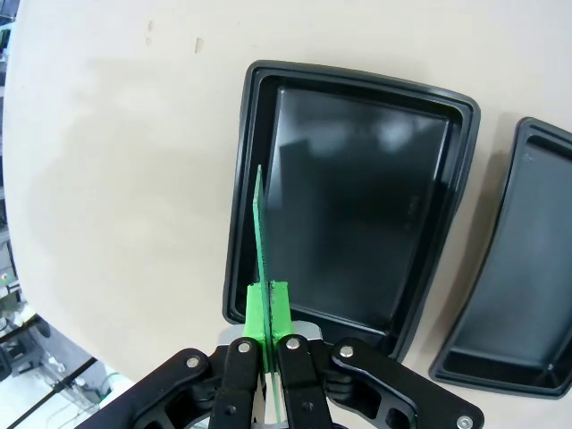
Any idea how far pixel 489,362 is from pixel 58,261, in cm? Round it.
Approximately 49 cm

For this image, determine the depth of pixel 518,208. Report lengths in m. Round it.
Approximately 0.18 m

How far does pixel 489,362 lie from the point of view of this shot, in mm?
Approximately 207 mm

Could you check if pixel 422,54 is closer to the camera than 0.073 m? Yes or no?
No

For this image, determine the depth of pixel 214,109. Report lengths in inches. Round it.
Approximately 9 in

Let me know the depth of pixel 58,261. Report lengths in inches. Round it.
Approximately 14 in

